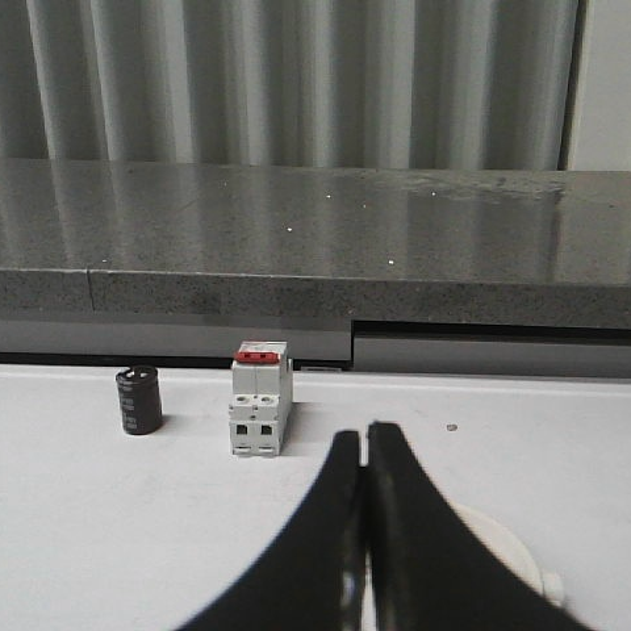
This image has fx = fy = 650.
Q: How far off is the breaker seen at (x=262, y=368) from whoever took this picture? Answer in meters. Number only.
A: 0.465
Q: The capacitor seen at (x=138, y=393): how long? Answer in meters. Number only.
A: 0.052
Q: Please tell me the depth of the capacitor seen at (x=138, y=393) as seen from the camera. Answer in meters. Number only.
A: 0.484
